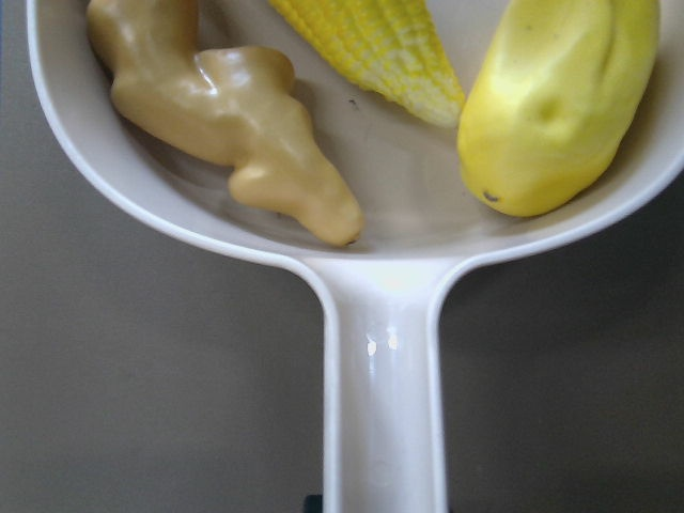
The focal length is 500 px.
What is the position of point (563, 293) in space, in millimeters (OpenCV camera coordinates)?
(94, 14, 211)

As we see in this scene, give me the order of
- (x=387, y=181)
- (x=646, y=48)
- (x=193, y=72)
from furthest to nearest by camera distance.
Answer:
(x=387, y=181)
(x=193, y=72)
(x=646, y=48)

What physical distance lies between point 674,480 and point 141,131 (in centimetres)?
26.3

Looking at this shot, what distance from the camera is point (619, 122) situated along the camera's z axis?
0.152m

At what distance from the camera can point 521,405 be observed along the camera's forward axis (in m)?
0.214

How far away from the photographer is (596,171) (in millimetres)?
158

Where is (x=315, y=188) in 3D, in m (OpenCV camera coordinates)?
(-0.009, -0.025, 0.173)

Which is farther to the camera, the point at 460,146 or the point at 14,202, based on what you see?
the point at 14,202

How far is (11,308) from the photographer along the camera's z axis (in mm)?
217

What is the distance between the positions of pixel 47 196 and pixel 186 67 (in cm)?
9.4

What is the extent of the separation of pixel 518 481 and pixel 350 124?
16.8 centimetres

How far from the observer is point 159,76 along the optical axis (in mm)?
168

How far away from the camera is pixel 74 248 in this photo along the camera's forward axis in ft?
0.707

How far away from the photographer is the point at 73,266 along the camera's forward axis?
0.708ft

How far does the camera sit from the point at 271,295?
21.4 cm

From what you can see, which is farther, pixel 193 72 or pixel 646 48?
pixel 193 72

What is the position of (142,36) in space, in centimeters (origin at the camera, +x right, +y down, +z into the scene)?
(-6.7, -7.4, 16.6)

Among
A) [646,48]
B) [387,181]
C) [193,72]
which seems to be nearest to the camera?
[646,48]

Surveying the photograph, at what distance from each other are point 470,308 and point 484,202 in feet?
0.185

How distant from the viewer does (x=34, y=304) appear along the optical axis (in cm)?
21.7

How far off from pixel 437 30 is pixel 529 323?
128 millimetres

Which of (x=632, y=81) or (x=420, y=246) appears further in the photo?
(x=420, y=246)

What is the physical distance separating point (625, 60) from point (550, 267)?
90mm
